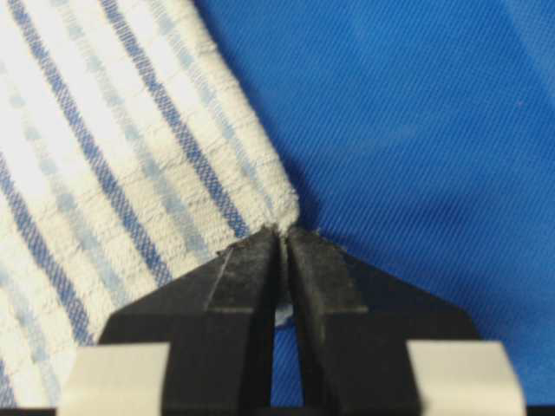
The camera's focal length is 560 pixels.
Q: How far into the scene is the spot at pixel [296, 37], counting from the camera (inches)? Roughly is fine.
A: 7 inches.
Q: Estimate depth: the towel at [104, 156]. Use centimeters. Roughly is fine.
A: 17 centimeters.
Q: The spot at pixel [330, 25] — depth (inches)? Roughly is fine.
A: 7 inches.
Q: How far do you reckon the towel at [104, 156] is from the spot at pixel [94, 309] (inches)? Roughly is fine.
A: 2 inches.
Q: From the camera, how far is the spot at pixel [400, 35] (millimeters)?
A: 166 millimeters.
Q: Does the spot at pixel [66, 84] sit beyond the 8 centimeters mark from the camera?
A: Yes.
